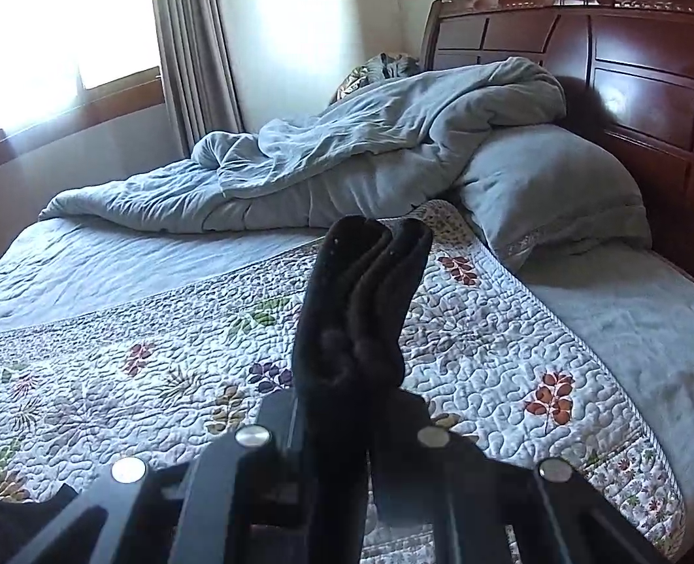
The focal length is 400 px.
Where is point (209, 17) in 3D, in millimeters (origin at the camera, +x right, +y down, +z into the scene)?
(-683, -1302, 1580)

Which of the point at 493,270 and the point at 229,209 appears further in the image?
the point at 229,209

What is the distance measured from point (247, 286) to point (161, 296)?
223mm

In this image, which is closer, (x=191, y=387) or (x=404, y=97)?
(x=191, y=387)

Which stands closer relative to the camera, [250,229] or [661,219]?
[661,219]

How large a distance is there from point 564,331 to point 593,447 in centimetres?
20.1

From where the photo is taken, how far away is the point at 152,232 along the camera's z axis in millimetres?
1202

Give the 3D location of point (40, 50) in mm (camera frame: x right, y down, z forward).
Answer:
(-1826, -1344, 1544)

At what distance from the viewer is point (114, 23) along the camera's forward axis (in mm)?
1639

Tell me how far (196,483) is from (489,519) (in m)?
0.052

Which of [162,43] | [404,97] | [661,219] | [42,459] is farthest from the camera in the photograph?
[162,43]

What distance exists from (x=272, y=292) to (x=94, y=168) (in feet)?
6.312

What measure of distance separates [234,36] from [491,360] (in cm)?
201.6

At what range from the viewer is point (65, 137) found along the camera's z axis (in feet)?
5.993

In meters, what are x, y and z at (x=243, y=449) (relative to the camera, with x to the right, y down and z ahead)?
(-0.021, 0.035, 0.075)

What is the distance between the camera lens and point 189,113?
1.826 meters

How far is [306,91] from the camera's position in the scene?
6.705 feet

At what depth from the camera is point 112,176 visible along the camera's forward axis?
6.580 feet

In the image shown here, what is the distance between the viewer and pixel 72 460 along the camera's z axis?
1.459ft

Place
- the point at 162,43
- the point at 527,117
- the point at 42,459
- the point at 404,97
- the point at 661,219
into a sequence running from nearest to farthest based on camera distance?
the point at 42,459 → the point at 661,219 → the point at 527,117 → the point at 404,97 → the point at 162,43

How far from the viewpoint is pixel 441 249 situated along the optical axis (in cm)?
77.6

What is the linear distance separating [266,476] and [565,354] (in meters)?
0.532

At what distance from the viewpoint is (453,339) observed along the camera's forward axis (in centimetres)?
57.3
